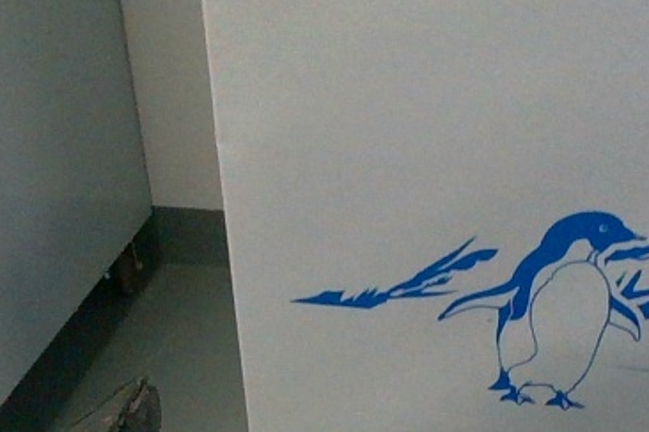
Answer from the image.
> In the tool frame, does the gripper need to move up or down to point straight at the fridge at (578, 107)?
Down
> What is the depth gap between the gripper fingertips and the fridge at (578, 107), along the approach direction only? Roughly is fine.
Roughly 23 centimetres
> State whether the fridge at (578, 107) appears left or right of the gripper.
Right
